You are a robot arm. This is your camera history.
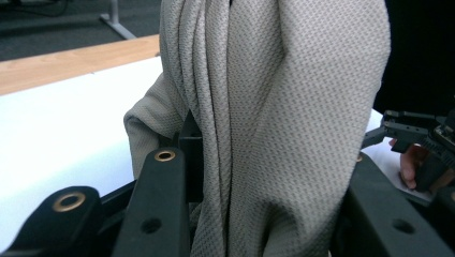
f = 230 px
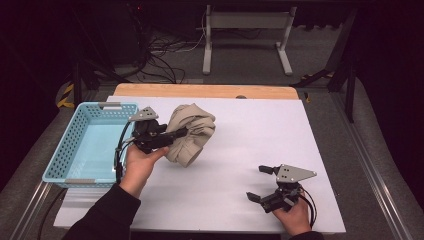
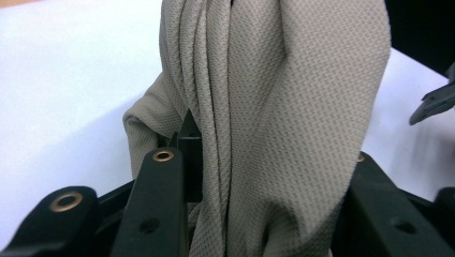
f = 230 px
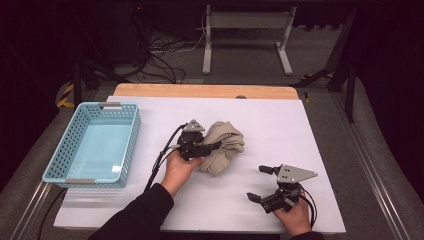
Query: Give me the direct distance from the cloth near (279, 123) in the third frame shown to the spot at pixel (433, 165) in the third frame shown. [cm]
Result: 25.9 cm
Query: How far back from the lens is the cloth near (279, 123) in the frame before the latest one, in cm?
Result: 6.1 cm
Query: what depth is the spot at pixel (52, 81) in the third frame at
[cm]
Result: 19.2 cm
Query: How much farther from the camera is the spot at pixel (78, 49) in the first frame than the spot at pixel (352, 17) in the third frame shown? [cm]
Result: 34.3 cm
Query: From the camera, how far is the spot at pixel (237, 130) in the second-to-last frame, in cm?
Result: 7.4 cm
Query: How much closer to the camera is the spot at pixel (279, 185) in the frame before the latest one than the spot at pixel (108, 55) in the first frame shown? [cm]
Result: 35.2 cm
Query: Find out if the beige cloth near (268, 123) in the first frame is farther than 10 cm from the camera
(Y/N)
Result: N
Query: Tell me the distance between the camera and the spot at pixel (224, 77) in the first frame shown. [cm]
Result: 7.5 cm
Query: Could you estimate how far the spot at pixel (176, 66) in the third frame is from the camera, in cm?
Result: 8.3 cm
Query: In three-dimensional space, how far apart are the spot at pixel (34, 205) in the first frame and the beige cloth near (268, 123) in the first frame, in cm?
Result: 24.6 cm
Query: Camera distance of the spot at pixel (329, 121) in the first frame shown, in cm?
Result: 6.1 cm
